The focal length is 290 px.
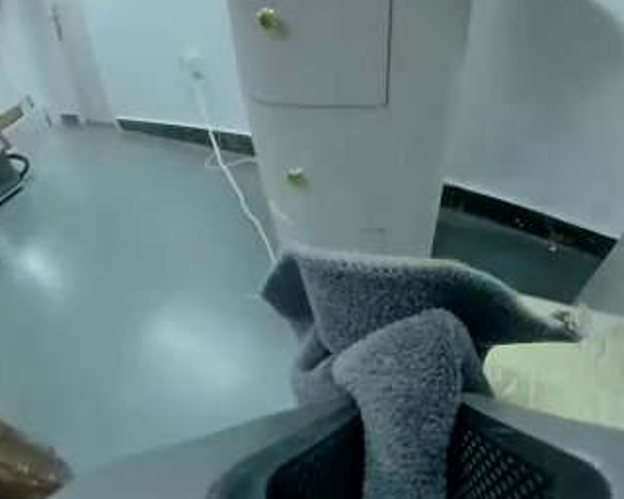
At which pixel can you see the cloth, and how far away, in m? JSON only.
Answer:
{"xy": [404, 412], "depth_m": 0.082}

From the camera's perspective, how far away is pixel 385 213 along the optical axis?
0.48 meters

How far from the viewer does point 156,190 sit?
1.29 meters

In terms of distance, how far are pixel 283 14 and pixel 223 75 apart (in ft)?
3.42

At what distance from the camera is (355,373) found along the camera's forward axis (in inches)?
3.66

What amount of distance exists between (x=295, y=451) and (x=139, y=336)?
0.85 metres

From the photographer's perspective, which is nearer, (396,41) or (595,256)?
(396,41)

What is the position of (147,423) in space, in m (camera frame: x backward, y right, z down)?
(-0.589, -0.381, 0.371)

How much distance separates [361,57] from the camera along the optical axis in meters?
0.31

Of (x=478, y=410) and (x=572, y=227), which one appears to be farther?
(x=572, y=227)

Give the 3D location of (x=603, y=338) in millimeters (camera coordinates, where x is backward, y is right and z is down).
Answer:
(-133, 196, 64)

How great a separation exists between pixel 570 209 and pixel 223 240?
107.6 centimetres

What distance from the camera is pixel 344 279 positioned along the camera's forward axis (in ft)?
0.33

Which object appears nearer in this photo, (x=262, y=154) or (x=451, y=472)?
(x=451, y=472)

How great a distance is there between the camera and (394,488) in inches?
3.12

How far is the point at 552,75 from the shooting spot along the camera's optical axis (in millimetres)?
484

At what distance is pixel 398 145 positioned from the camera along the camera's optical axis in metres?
0.40

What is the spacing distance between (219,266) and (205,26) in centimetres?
96.8
